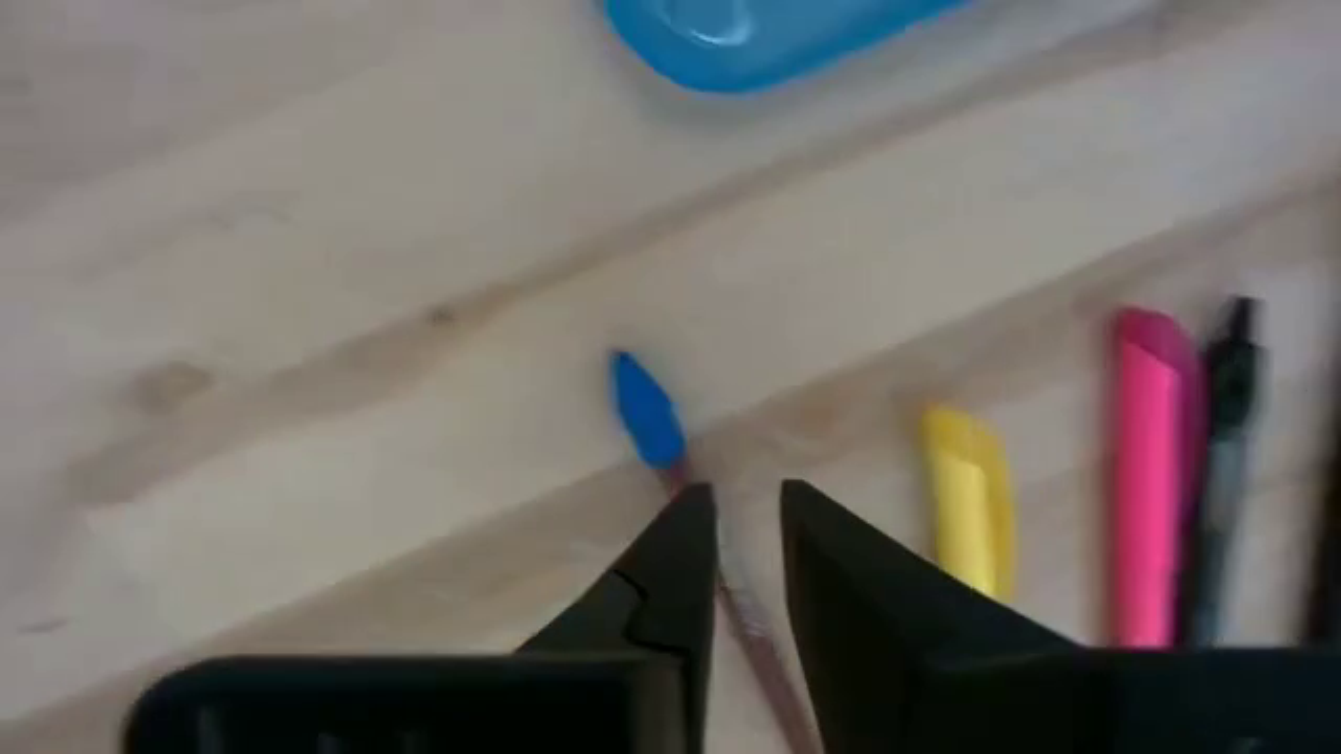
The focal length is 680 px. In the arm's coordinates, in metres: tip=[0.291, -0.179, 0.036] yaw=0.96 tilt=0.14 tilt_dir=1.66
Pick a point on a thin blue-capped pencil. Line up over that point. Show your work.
Thin blue-capped pencil: at (652, 411)
Going straight down, the gripper lands at: (700, 421)
Gap right in the image ≈ -0.011 m
Gap up in the image ≈ 0.004 m
Image right, in the arm's axes = (cos(yaw), sin(yaw)) = (cos(0.96), sin(0.96)) = (0.574, 0.819)
Image up, in the arm's axes = (-sin(yaw), cos(yaw)) = (-0.819, 0.574)
Move = gap right * image right + gap up * image up = -0.011 * (0.574, 0.819) + 0.004 * (-0.819, 0.574) = (-0.010, -0.007) m
New position = tip + move = (0.291, -0.179) + (-0.010, -0.007) = (0.281, -0.186) m
Length of the move = sqrt((-0.010)^2 + (-0.007)^2) = 0.012 m
Lined up already (within 0.02 m)? 0.012 < 0.02, so yes
